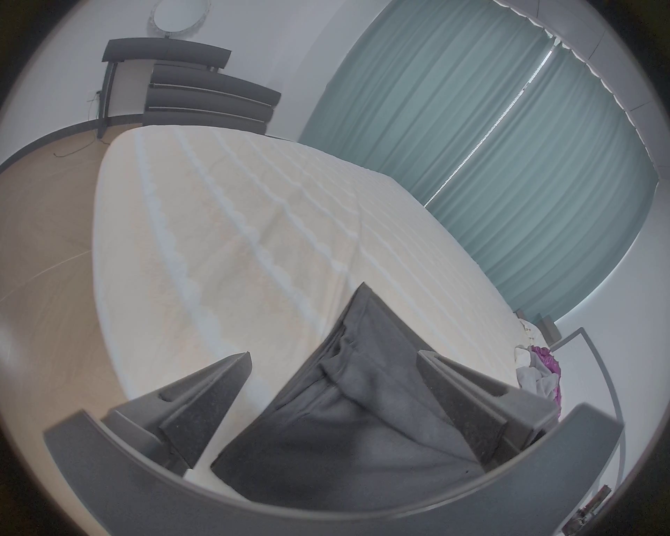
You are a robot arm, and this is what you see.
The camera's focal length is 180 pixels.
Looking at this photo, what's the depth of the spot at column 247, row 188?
22.2 cm

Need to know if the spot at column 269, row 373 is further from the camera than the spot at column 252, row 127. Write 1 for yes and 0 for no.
0

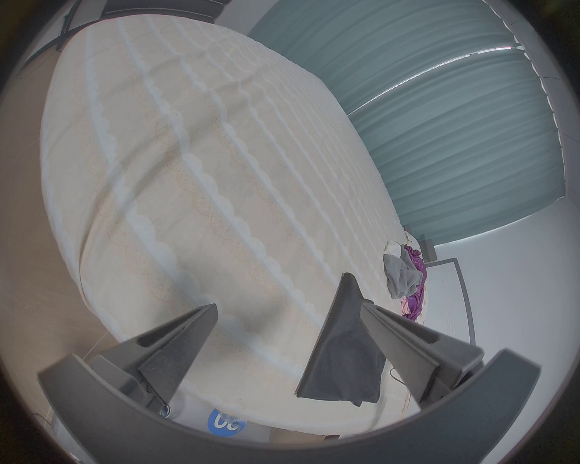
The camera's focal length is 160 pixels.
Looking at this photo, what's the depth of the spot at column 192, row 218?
13.1 cm

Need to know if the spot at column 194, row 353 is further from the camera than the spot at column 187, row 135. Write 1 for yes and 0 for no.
0

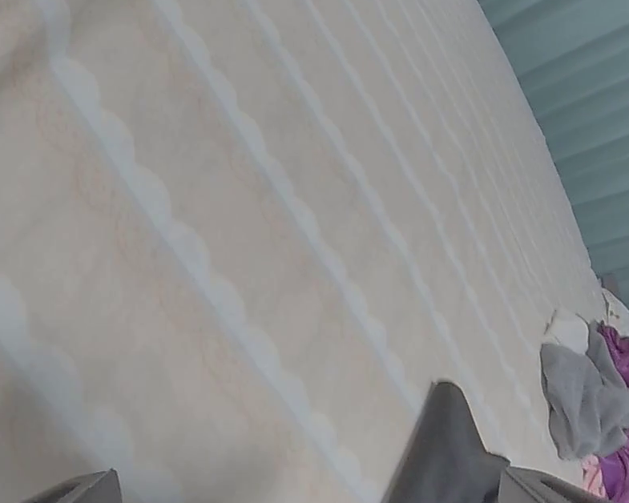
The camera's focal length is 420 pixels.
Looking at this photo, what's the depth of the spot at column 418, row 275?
31.7 cm

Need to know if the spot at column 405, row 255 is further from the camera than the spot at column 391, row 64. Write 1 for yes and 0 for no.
0

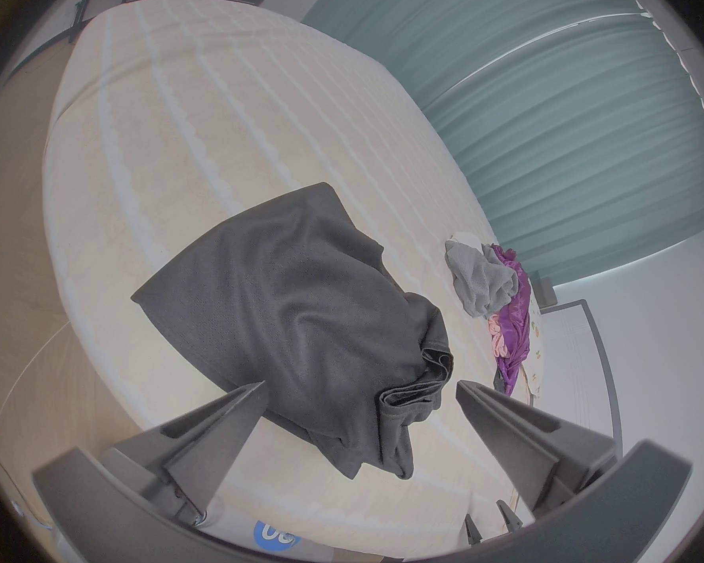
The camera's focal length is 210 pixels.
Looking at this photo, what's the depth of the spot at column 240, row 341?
13.0 cm

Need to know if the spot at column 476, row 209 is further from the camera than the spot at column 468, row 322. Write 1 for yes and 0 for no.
1

